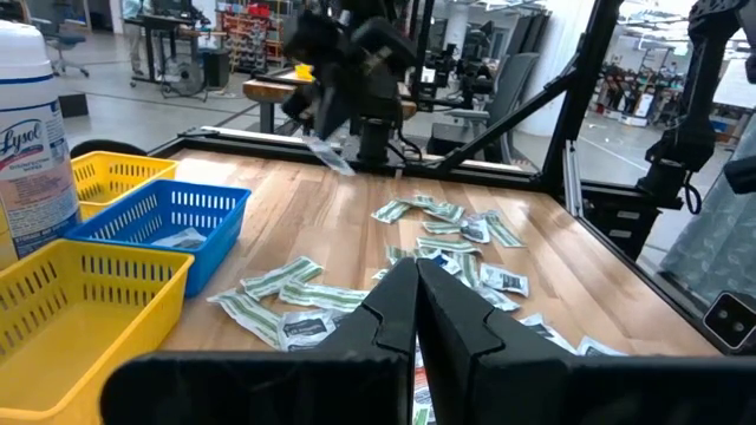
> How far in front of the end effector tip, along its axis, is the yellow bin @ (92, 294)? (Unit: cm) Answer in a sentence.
The gripper's remaining advance to be level with the yellow bin @ (92, 294) is 18.1 cm.
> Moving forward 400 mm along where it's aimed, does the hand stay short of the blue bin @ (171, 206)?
no
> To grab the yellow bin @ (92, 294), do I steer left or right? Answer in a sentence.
In this image, the yellow bin @ (92, 294) sits on the gripper's left.
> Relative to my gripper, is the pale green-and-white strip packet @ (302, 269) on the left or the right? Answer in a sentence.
The side of the gripper that the pale green-and-white strip packet @ (302, 269) is on is the left.
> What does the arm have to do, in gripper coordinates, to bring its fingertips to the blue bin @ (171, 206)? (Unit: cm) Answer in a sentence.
The TCP reaches the blue bin @ (171, 206) after a tool-frame translation of 25.9 cm left, 8.7 cm down and 33.1 cm forward.
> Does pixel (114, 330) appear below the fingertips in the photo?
Yes.
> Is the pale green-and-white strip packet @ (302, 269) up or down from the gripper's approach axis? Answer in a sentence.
In the gripper's frame, the vertical direction toward the pale green-and-white strip packet @ (302, 269) is down.
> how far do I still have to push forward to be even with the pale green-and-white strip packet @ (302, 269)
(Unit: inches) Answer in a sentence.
Ignoring sideways offset, the pale green-and-white strip packet @ (302, 269) is ahead of the fingertips along the tool axis by 10.8 in.
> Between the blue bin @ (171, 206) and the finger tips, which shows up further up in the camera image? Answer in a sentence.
The blue bin @ (171, 206) is further up in the camera image.
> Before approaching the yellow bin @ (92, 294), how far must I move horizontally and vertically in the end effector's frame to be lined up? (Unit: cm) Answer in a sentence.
To line the gripper up with the yellow bin @ (92, 294) in its own frame, it should move 25.4 cm left and 11.6 cm down.
